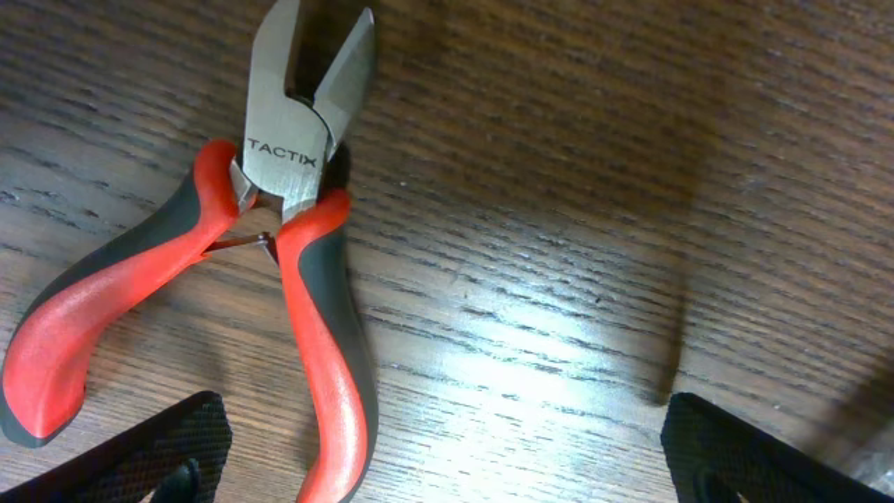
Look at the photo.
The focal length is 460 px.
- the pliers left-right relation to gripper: left
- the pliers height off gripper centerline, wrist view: 6.0 cm up
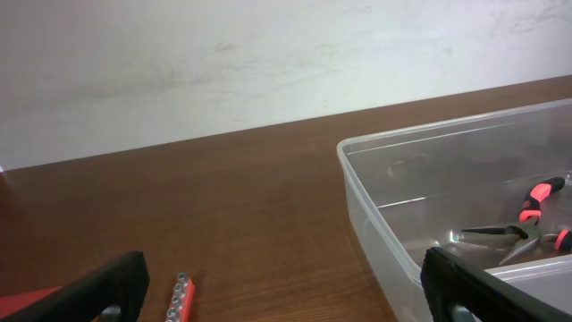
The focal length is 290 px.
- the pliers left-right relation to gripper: right
